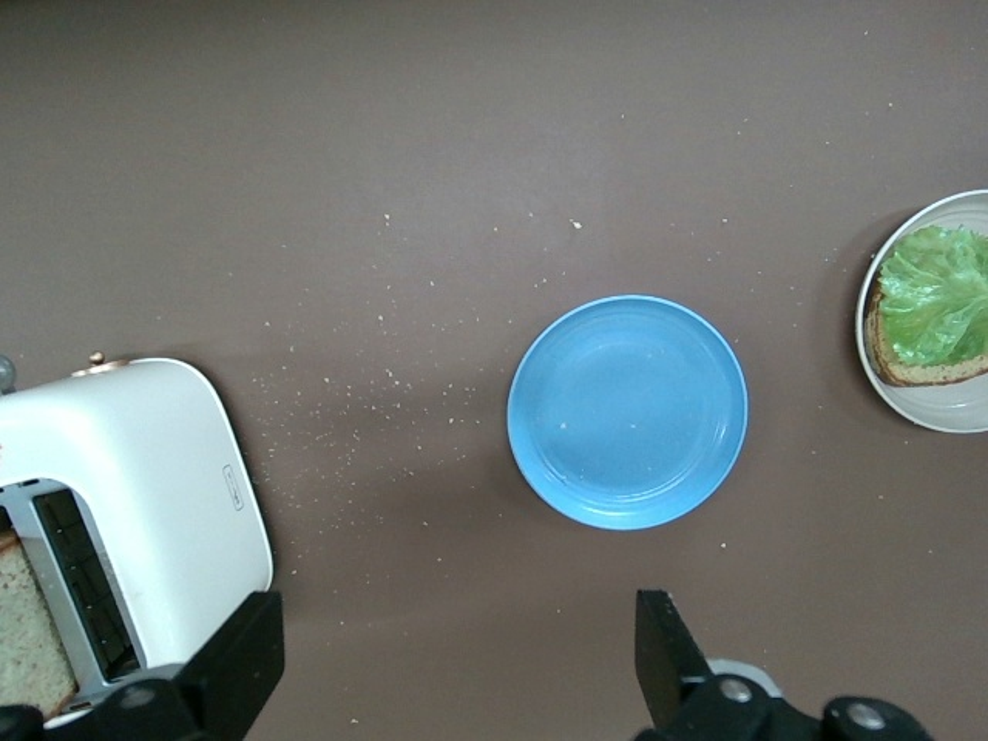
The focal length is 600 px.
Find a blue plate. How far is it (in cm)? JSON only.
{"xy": [629, 411], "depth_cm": 50.8}
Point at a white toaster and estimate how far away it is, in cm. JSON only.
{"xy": [147, 480], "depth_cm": 37.6}
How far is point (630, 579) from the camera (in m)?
0.54
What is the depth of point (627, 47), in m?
0.47
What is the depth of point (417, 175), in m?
0.48
